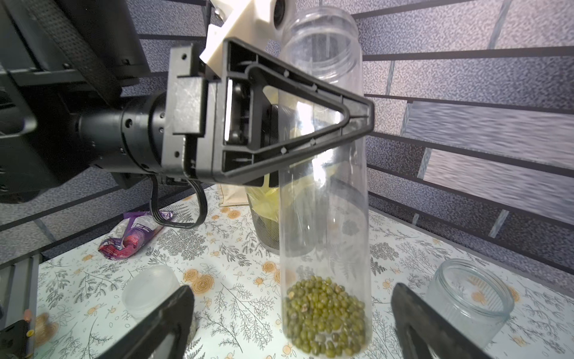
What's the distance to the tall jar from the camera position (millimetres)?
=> Approximately 107 mm
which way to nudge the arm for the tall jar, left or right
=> Right
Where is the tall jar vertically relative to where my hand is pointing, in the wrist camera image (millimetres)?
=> Down 12 mm
